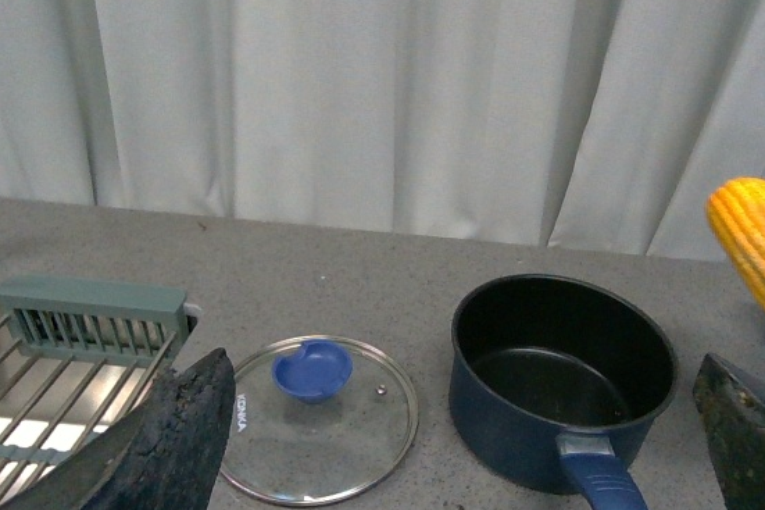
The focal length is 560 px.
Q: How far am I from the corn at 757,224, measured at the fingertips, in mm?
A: 302
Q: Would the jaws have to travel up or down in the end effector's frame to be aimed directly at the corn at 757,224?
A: down
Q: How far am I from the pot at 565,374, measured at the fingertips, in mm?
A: 429
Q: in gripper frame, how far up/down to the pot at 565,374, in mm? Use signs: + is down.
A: 268
